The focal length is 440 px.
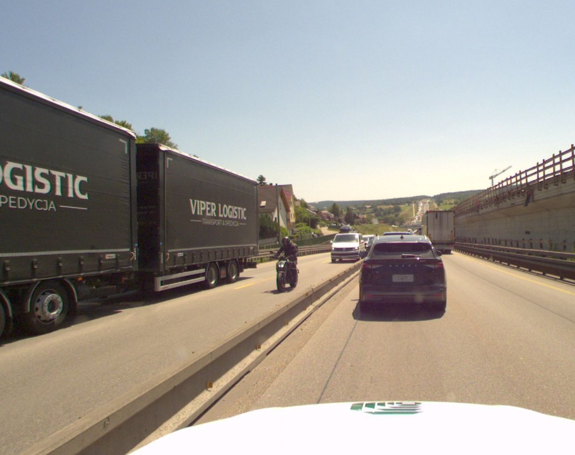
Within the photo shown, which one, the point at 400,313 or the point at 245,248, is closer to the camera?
the point at 400,313

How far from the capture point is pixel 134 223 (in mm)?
10980

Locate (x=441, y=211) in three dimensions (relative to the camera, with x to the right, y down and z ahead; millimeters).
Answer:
(14905, -1503, 39690)

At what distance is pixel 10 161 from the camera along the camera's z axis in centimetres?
782

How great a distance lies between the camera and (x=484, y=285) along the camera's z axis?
41.8 feet

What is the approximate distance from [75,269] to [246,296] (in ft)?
14.7

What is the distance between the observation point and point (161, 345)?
697 centimetres

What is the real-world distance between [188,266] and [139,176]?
3.17m

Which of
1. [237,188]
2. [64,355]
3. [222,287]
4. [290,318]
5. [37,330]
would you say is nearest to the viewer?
[64,355]

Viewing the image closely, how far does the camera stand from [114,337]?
7876 millimetres

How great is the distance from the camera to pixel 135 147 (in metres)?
11.1

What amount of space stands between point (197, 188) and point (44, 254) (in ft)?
19.1

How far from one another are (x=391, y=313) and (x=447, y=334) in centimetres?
211

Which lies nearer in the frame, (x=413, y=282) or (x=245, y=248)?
(x=413, y=282)

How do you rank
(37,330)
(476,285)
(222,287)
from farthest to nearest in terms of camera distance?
(222,287) > (476,285) > (37,330)

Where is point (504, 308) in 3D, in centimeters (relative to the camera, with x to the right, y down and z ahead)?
(455, 168, 836)

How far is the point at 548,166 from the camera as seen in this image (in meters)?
22.2

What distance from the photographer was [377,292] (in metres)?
8.02

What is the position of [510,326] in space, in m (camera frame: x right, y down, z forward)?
(3.77, 1.65, 6.72)

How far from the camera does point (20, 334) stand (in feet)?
25.9

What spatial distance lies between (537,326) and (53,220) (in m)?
8.52

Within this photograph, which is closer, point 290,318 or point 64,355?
point 64,355

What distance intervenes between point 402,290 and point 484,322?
159cm
